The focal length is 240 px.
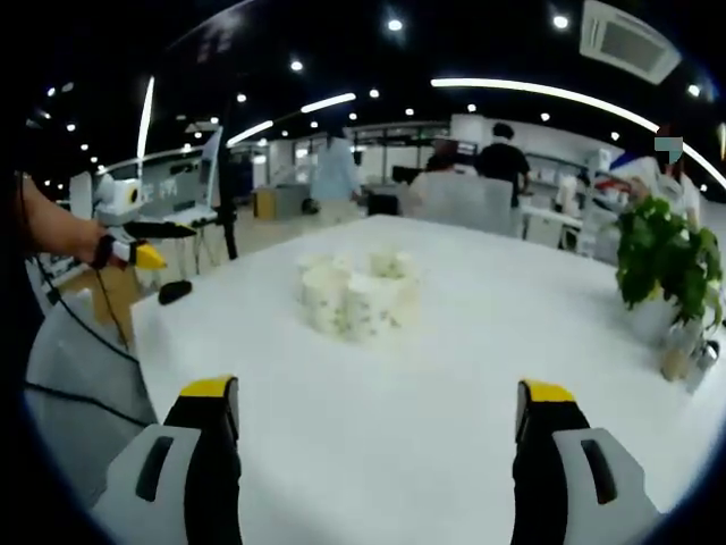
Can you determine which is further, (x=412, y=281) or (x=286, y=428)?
(x=412, y=281)

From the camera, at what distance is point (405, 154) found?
4947 millimetres

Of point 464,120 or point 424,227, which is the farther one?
point 464,120

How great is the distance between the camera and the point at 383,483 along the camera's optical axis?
151mm

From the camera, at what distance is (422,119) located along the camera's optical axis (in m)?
4.54

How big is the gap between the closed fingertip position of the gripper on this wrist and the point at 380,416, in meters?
0.13

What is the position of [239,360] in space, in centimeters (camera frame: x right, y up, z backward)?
(-18.6, -11.6, -28.3)

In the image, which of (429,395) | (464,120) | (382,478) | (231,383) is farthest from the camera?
(464,120)

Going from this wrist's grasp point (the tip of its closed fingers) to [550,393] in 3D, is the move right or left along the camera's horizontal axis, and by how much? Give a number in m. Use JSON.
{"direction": "right", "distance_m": 0.066}

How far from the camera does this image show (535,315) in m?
0.39

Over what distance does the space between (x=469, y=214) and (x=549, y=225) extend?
1848 mm

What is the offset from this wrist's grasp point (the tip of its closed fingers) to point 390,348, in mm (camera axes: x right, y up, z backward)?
(12, -45, -199)

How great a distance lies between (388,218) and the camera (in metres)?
1.20

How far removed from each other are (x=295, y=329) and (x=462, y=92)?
4902mm

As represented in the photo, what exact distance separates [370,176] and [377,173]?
0.20 meters

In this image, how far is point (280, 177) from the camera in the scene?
4.99 m

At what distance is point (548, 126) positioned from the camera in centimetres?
309.1

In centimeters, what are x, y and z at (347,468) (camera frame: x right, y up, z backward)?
(-2.3, -17.1, -16.4)

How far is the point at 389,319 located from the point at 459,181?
0.97m

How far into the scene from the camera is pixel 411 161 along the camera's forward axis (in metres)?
4.95

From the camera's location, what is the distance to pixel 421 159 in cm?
488.0

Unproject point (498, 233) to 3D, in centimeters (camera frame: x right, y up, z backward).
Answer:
(58.8, 20.4, -101.8)

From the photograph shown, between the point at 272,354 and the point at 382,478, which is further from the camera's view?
the point at 272,354

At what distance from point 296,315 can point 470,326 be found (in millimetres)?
293

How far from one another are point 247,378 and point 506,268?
25.98 inches

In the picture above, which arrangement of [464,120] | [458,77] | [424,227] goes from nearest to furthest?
[424,227] → [458,77] → [464,120]

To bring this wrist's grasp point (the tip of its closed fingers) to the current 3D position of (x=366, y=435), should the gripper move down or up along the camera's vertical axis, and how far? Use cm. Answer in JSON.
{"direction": "down", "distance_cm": 10.1}
